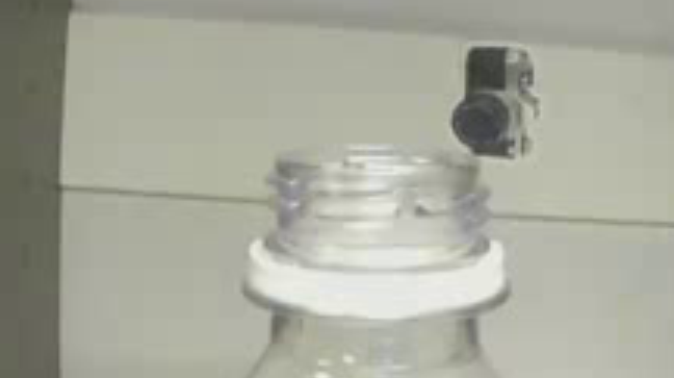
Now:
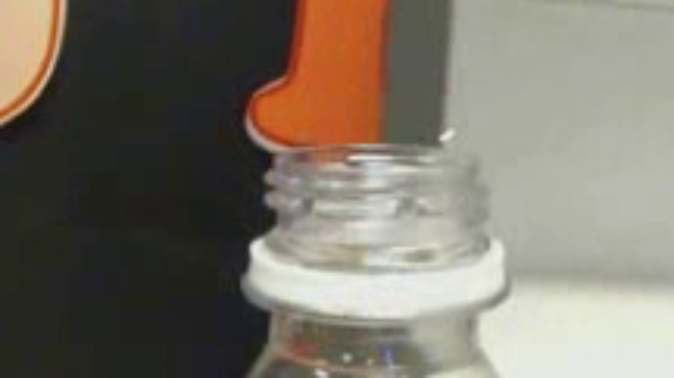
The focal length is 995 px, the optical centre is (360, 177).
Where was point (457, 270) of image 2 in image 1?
moved
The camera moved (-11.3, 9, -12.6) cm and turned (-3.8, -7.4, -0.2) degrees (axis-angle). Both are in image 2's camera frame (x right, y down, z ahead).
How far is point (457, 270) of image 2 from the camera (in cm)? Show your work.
Same point in image 1: it moved, so can't triangulate
Depth ≈ 11.5 cm
